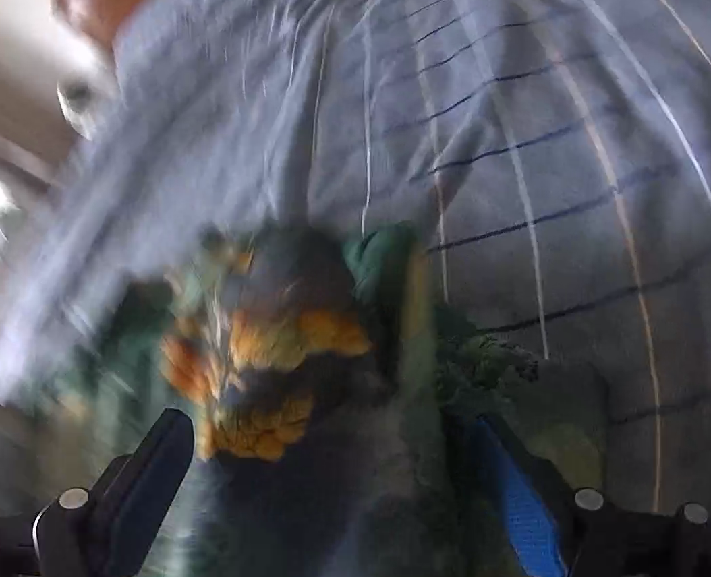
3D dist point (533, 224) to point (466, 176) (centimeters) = 5.0
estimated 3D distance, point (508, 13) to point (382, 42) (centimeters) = 11.9
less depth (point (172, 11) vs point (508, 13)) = point (508, 13)
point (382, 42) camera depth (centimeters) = 31.8
